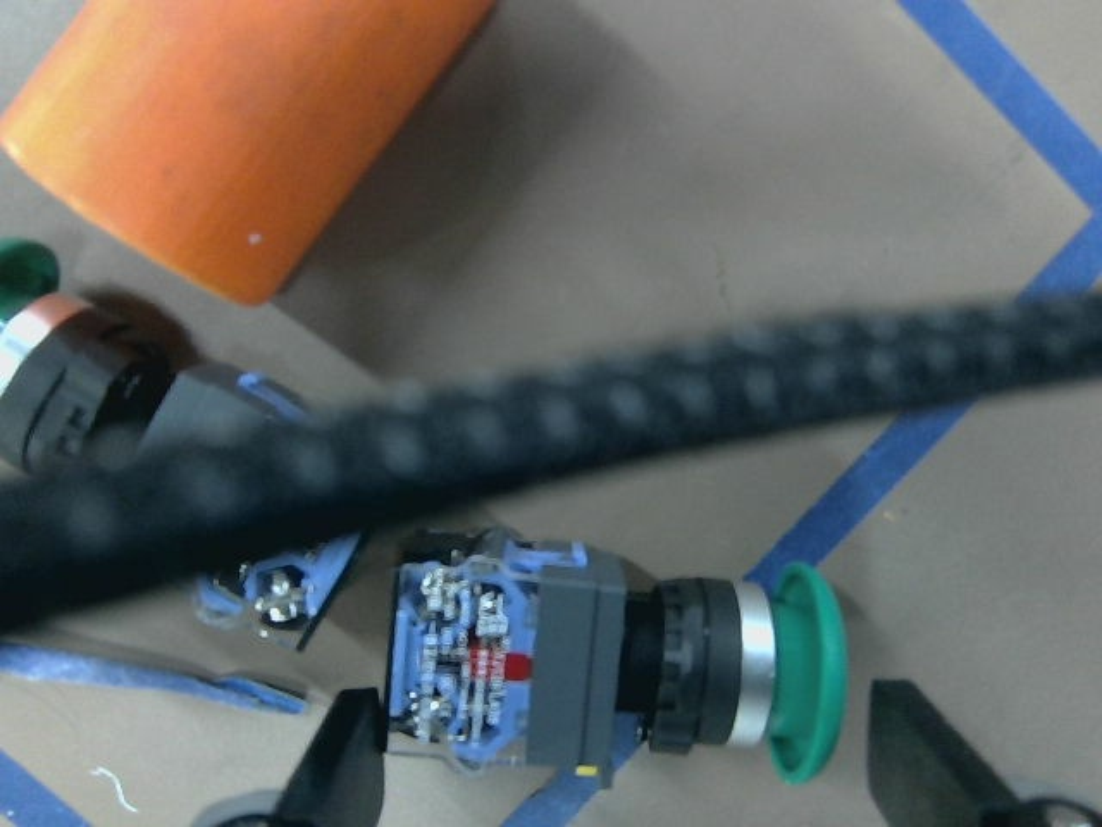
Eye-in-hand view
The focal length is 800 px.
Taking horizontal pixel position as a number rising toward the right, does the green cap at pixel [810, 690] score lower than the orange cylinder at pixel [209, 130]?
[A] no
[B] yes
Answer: A
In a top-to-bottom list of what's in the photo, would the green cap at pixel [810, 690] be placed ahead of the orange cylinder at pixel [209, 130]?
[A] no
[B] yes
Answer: A
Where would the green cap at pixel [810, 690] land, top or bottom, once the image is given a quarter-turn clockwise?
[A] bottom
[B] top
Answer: A
